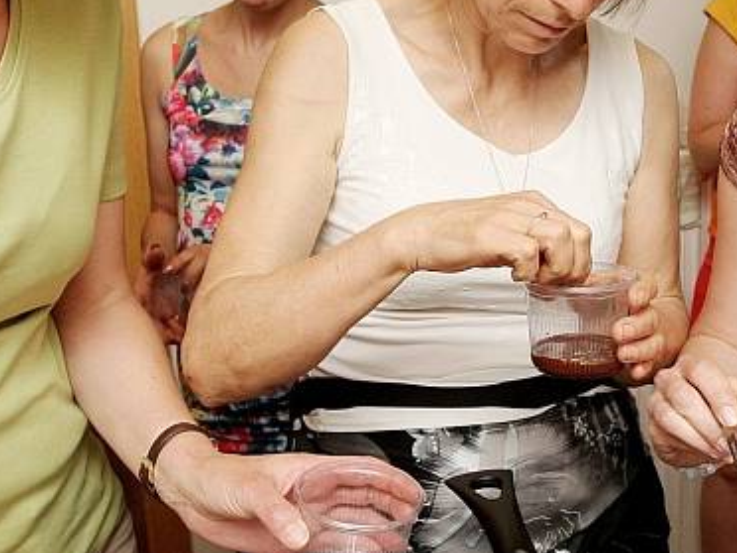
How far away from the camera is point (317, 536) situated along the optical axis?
118cm

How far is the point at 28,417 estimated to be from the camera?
1.38m

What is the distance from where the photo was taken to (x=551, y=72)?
5.55 ft

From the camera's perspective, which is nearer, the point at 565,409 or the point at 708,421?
the point at 708,421

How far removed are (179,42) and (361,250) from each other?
1.33 meters

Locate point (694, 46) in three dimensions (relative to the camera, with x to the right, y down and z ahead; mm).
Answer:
(833, -589, 3034)

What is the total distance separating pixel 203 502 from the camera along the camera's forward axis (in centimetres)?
128

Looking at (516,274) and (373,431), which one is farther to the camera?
(373,431)

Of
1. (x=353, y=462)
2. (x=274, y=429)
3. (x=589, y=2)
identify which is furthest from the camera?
(x=274, y=429)

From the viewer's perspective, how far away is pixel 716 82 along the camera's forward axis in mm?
2790

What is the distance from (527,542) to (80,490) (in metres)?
0.61

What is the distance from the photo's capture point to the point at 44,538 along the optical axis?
55.3 inches

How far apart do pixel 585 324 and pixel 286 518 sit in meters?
0.44

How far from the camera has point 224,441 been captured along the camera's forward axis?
2.36m

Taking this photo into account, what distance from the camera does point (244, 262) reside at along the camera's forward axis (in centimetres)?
151

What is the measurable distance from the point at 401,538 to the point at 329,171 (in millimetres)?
545

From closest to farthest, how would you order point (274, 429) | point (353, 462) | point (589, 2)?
point (353, 462) → point (589, 2) → point (274, 429)

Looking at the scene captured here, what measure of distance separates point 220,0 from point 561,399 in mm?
1531

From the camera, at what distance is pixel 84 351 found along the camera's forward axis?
1482 millimetres

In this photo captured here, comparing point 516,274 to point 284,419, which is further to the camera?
point 284,419

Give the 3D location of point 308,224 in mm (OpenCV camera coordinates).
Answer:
(-75, -65, 1551)

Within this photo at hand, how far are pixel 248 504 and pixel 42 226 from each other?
38 centimetres

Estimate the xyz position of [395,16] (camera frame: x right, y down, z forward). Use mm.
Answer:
(37, -350, 1637)
